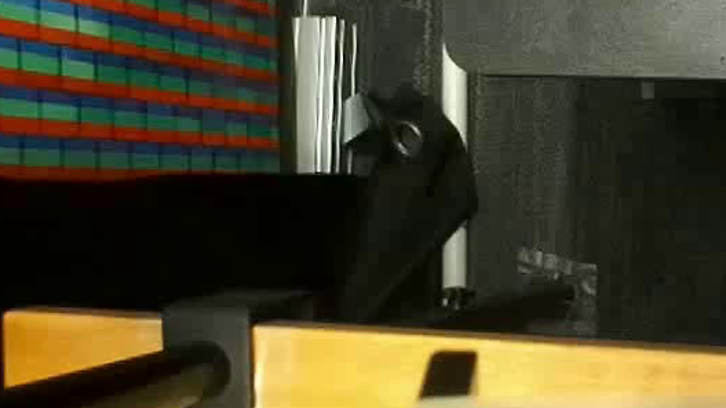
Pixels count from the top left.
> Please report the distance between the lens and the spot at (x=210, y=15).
4.1ft.
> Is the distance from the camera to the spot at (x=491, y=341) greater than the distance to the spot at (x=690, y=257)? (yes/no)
No.
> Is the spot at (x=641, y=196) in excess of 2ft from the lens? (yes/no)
Yes.
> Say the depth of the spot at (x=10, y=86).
3.1ft.
